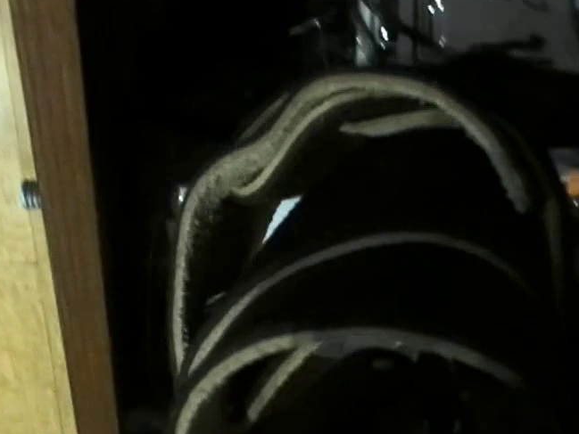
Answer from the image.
Does the spot at (2, 127) lie beyond 500 mm of the camera?
yes
Compute the depth of the spot at (30, 266) in camera coordinates. (in millimeters)
around 1420 mm
What is the distance between the camera and the spot at (276, 388)? (in millimeters)
around 156 mm
Check which of the spot at (99, 275) and the spot at (79, 429) is farther from the camera.
the spot at (79, 429)
